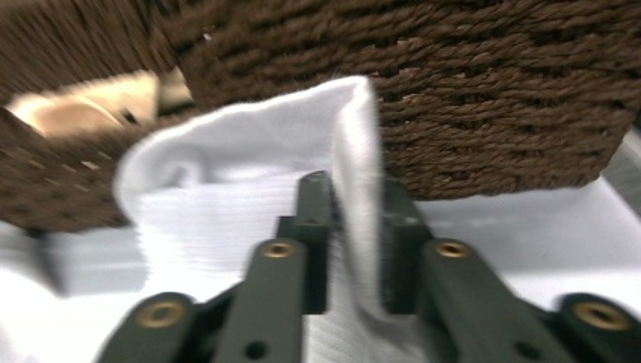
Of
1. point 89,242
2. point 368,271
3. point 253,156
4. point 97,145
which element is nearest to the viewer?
point 368,271

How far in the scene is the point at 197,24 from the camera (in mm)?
95

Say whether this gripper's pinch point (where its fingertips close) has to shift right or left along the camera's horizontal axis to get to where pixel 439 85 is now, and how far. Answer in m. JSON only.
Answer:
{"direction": "right", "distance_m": 0.031}

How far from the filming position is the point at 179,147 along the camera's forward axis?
108mm

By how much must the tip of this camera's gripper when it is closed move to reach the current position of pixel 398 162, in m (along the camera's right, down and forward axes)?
(0.024, -0.016, 0.023)

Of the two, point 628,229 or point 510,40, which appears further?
point 628,229

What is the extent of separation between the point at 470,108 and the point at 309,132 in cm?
6.0

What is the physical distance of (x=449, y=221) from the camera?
0.140 meters

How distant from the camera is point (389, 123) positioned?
0.404 feet

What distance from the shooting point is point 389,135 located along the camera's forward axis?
0.127 meters

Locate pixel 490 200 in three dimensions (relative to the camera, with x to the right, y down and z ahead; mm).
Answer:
(75, 8, 142)

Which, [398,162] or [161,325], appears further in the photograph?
[398,162]

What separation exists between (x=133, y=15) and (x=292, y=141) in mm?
57

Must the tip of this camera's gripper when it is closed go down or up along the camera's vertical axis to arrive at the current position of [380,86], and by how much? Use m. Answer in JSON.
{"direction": "up", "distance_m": 0.039}

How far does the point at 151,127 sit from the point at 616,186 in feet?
0.596

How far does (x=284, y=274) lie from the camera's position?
2.50 inches

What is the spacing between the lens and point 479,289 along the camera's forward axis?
58 mm

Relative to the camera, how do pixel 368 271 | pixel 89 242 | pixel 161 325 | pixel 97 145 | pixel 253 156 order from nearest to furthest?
pixel 161 325, pixel 368 271, pixel 253 156, pixel 97 145, pixel 89 242

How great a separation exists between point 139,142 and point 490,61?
0.395 feet

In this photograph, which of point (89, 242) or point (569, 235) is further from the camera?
point (89, 242)

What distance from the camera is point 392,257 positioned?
7.9 centimetres

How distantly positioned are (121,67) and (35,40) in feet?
0.078

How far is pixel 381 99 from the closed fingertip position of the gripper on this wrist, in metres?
0.040

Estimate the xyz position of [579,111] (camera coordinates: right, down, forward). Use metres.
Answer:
(0.091, -0.025, 0.114)

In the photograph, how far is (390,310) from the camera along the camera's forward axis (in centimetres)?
8.1

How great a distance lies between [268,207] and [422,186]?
2.74 inches

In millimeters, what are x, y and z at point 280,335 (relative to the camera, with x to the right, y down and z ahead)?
(-6, 23, 49)
